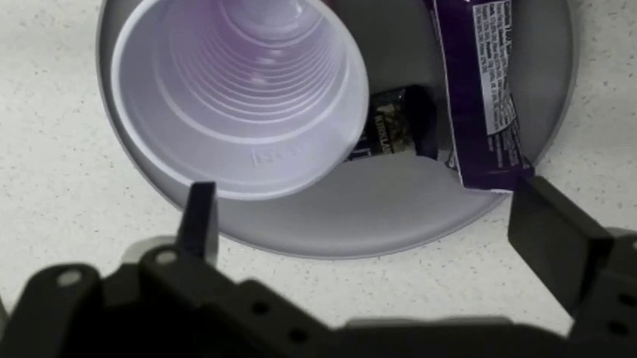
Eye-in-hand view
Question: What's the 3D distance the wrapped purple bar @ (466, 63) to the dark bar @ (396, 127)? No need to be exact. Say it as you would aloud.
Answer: six centimetres

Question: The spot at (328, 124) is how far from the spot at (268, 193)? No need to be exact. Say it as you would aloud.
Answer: four centimetres

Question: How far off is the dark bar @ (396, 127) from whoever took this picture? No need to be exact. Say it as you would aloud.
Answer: thirty-two centimetres

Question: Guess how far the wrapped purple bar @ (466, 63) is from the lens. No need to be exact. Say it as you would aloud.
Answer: twenty-eight centimetres

